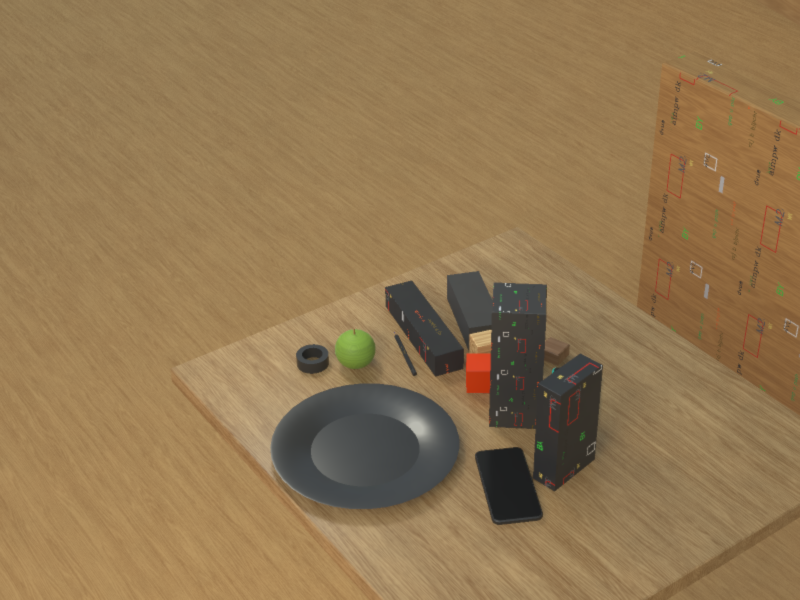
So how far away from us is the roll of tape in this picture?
1.99 m
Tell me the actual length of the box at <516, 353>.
0.22 m
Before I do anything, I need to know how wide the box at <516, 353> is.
0.07 m
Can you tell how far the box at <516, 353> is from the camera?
1.81 m
